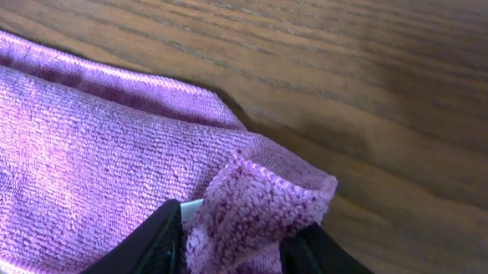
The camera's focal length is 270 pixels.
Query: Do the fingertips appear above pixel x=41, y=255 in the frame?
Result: yes
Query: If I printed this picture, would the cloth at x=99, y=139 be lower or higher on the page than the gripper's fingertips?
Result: higher
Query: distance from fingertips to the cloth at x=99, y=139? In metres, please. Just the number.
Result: 0.073
